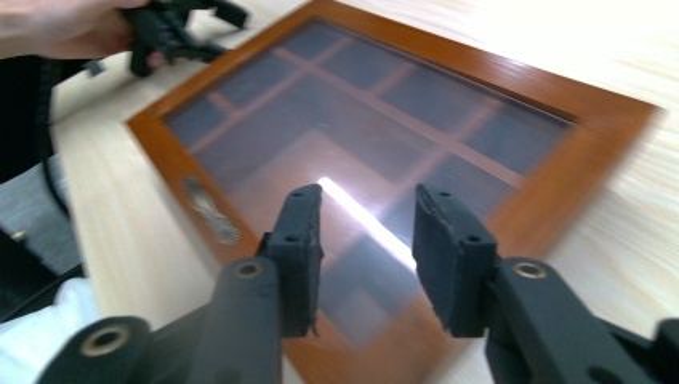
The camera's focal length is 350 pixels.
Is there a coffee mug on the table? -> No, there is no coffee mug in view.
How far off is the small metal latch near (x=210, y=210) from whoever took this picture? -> 20.2 cm
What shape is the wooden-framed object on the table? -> Rectangular and flat
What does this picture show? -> A gripper is held over a brown wooden frame with a clear, shiny panel lying on a light wood table, with a hand and another black gripper or tool at the upper left.
